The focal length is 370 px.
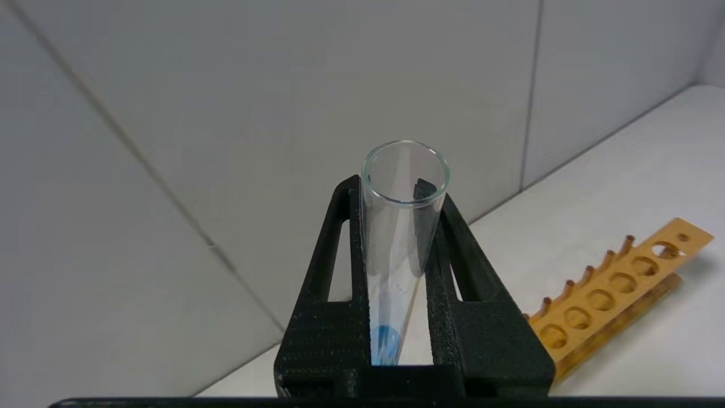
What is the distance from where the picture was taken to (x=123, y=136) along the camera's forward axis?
0.855 ft

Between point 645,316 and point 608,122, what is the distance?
12.38 inches

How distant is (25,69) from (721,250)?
0.669 m

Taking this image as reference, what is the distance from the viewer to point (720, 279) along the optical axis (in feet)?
1.315

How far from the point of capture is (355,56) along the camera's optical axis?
311 millimetres

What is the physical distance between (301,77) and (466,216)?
32.2 centimetres

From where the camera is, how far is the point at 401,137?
0.383 m

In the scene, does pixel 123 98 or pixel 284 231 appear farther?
pixel 284 231

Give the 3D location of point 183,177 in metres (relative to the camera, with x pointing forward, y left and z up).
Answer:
(0.297, 0.143, 0.020)

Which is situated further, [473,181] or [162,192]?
[473,181]

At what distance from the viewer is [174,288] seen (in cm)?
35.1

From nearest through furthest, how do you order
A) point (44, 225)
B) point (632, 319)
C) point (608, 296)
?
point (44, 225), point (608, 296), point (632, 319)

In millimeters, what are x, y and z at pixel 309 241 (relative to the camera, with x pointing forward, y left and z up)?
(401, 54, -44)

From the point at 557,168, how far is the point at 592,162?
0.052 metres

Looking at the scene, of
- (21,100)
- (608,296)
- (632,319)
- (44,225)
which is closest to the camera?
(21,100)

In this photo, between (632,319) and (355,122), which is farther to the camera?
(632,319)

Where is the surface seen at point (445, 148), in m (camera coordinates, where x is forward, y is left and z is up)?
(0.423, -0.100, 0.061)

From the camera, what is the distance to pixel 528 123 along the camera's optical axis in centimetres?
47.3

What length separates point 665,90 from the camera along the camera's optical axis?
0.598 metres

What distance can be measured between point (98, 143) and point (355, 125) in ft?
0.676

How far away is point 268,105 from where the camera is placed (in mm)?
298

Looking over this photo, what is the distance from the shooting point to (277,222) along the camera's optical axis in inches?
14.46
